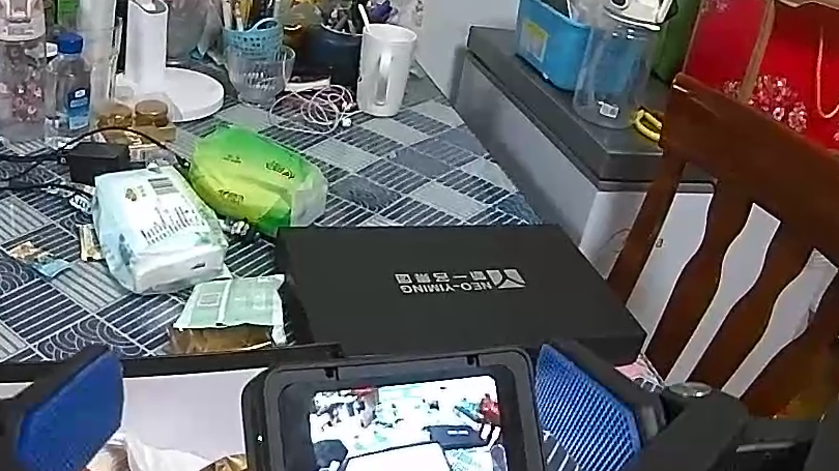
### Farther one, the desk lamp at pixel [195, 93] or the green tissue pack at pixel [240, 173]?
The desk lamp.

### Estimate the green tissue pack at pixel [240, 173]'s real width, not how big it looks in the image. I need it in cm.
~8.8 cm.

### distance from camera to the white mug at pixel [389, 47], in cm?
~107.8 cm.

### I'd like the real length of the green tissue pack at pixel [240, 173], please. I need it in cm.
~15.1 cm.

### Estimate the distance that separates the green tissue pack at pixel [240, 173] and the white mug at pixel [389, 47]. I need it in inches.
~14.8 in.

